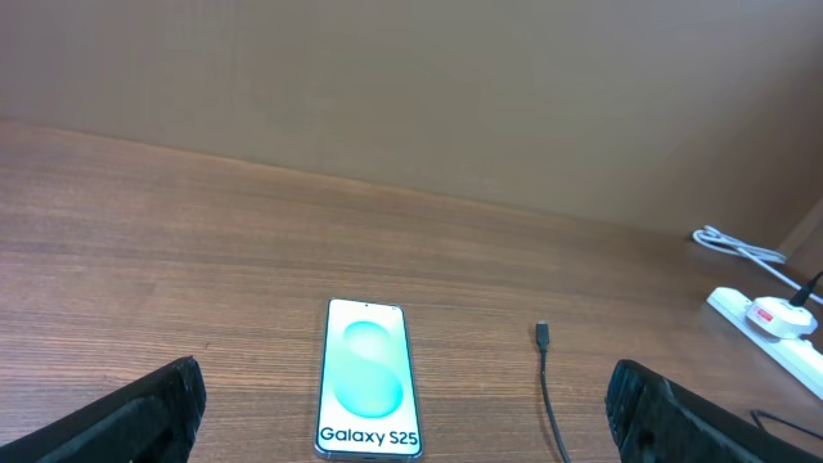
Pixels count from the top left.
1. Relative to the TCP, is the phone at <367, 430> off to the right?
No.
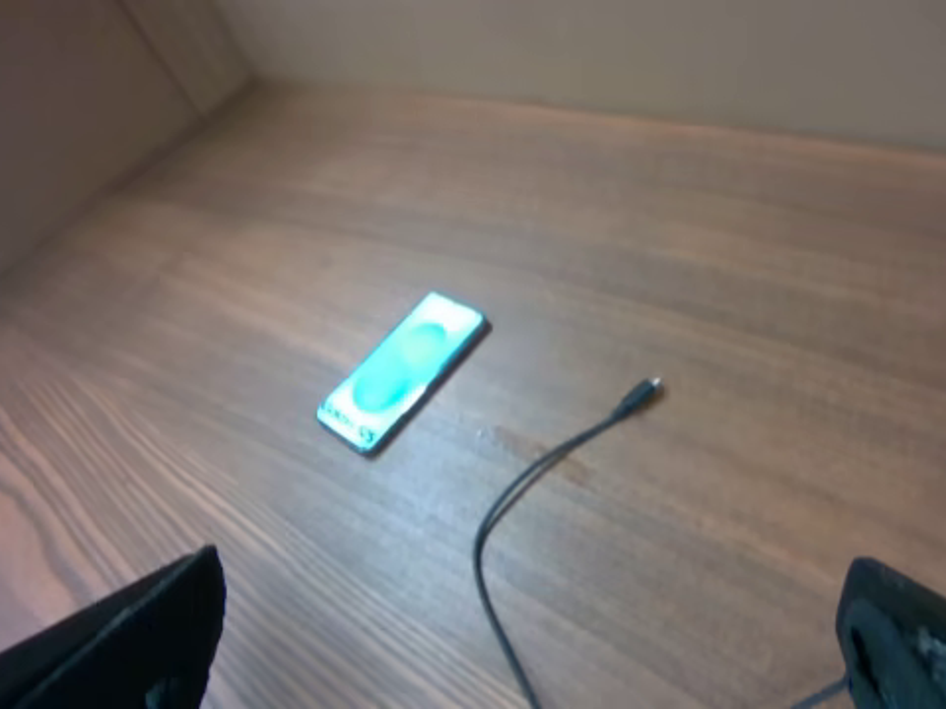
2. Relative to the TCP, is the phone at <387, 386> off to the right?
No.
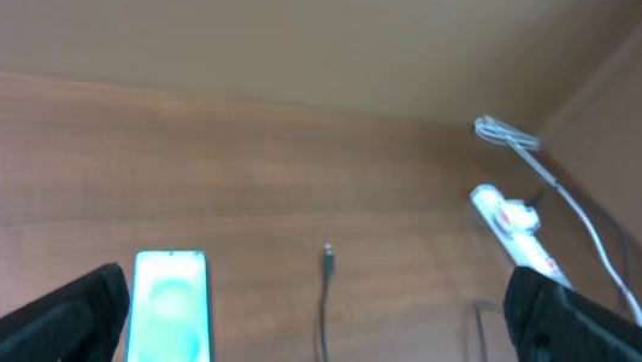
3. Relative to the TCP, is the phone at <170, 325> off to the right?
No.
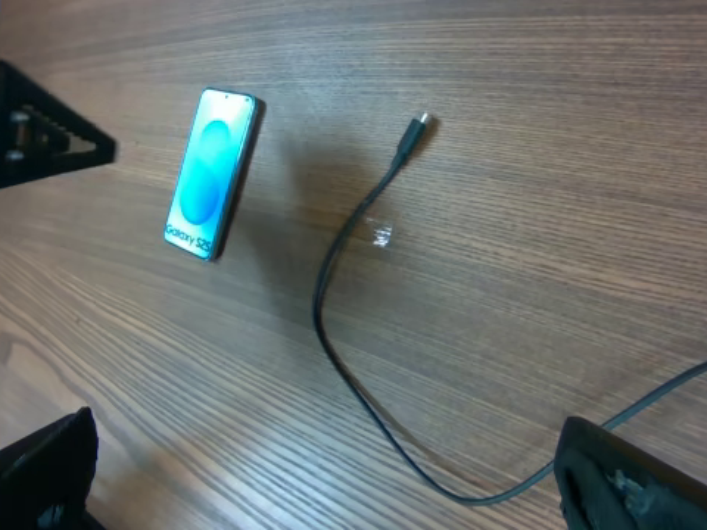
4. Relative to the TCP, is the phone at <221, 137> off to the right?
No.
